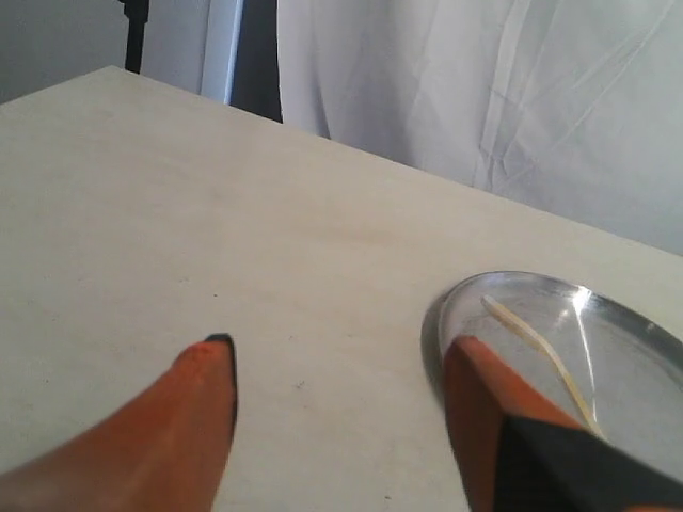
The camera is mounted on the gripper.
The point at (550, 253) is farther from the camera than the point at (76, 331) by 24.0 cm.
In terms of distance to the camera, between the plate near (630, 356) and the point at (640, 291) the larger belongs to the point at (640, 291).
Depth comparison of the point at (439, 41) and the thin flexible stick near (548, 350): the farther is the point at (439, 41).
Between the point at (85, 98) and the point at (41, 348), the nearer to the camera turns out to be the point at (41, 348).
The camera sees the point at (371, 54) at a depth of 75.6 cm.
